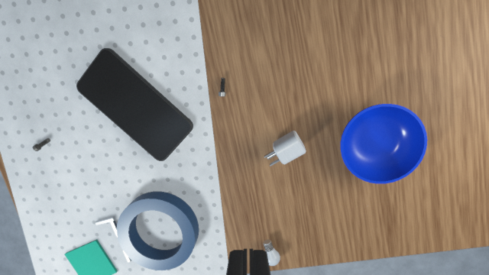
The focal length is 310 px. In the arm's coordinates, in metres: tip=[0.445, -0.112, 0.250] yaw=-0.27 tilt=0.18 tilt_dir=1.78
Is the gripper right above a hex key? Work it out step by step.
Hex key: at (114, 226)
Where the gripper would land: (267, 117)
Error right in the image: about -0.218 m
Error up in the image: about -0.162 m
Image right, in the arm's axes = (cos(yaw), sin(yaw)) = (cos(-0.27), sin(-0.27)) = (0.964, -0.267)
Image up, in the arm's axes = (-sin(yaw), cos(yaw)) = (0.267, 0.964)
Move = error right * image right + error up * image up = -0.218 * (0.964, -0.267) + (-0.162) * (0.267, 0.964) = (-0.253, -0.098) m
Goal = tip + move = (0.445, -0.112) + (-0.253, -0.098) = (0.192, -0.210) m
Distance to move = sqrt((-0.253)^2 + (-0.098)^2) = 0.271 m
Lined up (within 0.02 m)? 0.271 >= 0.02, so no
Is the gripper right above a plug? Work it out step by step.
Plug: at (286, 148)
Where the gripper would land: (267, 117)
Error right in the image: about 0.025 m
Error up in the image: about -0.029 m
Image right, in the arm's axes = (cos(yaw), sin(yaw)) = (cos(-0.27), sin(-0.27)) = (0.964, -0.267)
Image up, in the arm's axes = (-sin(yaw), cos(yaw)) = (0.267, 0.964)
Move = error right * image right + error up * image up = 0.025 * (0.964, -0.267) + (-0.029) * (0.267, 0.964) = (0.016, -0.035) m
Goal = tip + move = (0.445, -0.112) + (0.016, -0.035) = (0.461, -0.147) m
Distance to move = sqrt(0.016^2 + (-0.035)^2) = 0.038 m
Lined up (within 0.02 m)? 0.038 >= 0.02, so no
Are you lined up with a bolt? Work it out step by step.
Bolt: at (222, 88)
Where the gripper would land: (267, 117)
Error right in the image: about -0.055 m
Error up in the image: about 0.037 m
Image right, in the arm's axes = (cos(yaw), sin(yaw)) = (cos(-0.27), sin(-0.27)) = (0.964, -0.267)
Image up, in the arm's axes = (-sin(yaw), cos(yaw)) = (0.267, 0.964)
Move = error right * image right + error up * image up = -0.055 * (0.964, -0.267) + 0.037 * (0.267, 0.964) = (-0.043, 0.050) m
Goal = tip + move = (0.445, -0.112) + (-0.043, 0.050) = (0.402, -0.062) m
Distance to move = sqrt((-0.043)^2 + 0.050^2) = 0.066 m
Lined up (within 0.02 m)? 0.066 >= 0.02, so no
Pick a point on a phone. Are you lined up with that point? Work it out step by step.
Phone: at (134, 105)
Where the gripper would land: (267, 117)
Error right in the image: about -0.169 m
Error up in the image: about 0.015 m
Image right, in the arm's axes = (cos(yaw), sin(yaw)) = (cos(-0.27), sin(-0.27)) = (0.964, -0.267)
Image up, in the arm's axes = (-sin(yaw), cos(yaw)) = (0.267, 0.964)
Move = error right * image right + error up * image up = -0.169 * (0.964, -0.267) + 0.015 * (0.267, 0.964) = (-0.159, 0.060) m
Goal = tip + move = (0.445, -0.112) + (-0.159, 0.060) = (0.286, -0.052) m
Distance to move = sqrt((-0.159)^2 + 0.060^2) = 0.170 m
Lined up (within 0.02 m)? 0.170 >= 0.02, so no
